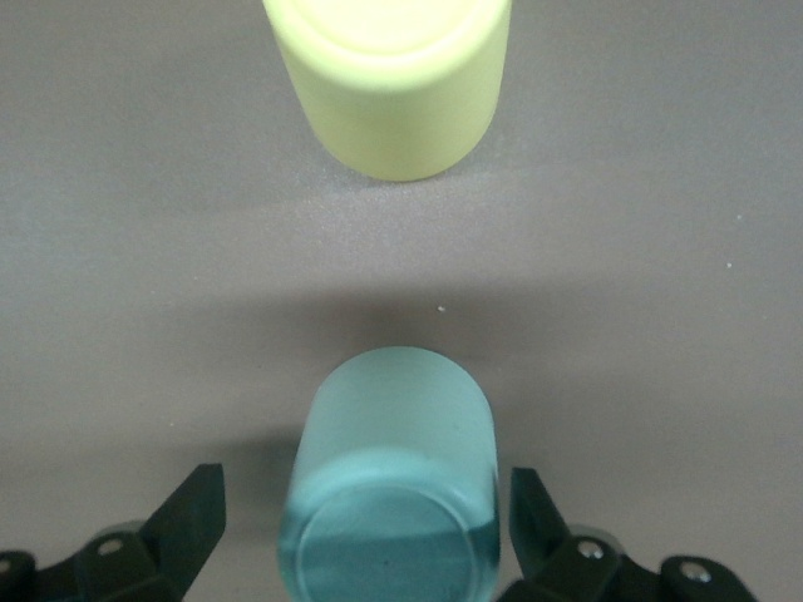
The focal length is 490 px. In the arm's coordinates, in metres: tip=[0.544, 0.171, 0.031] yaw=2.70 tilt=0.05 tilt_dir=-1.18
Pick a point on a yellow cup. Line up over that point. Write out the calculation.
Yellow cup: at (397, 78)
Going straight down, the gripper lands at: (372, 479)
Offset right in the image ≈ 0.011 m
Offset up in the image ≈ 0.114 m
Image right, in the arm's axes = (cos(yaw), sin(yaw)) = (cos(2.70), sin(2.70)) = (-0.904, 0.427)
Image up, in the arm's axes = (-sin(yaw), cos(yaw)) = (-0.427, -0.904)
Move = offset right × image right + offset up × image up = 0.011 × (-0.904, 0.427) + 0.114 × (-0.427, -0.904) = (-0.059, -0.098) m
New position = tip + move = (0.544, 0.171) + (-0.059, -0.098) = (0.485, 0.073) m
Distance to move = √((-0.059)² + (-0.098)²) = 0.114 m
Lined up before the move (within 0.02 m)? 0.114 ≥ 0.02, so no
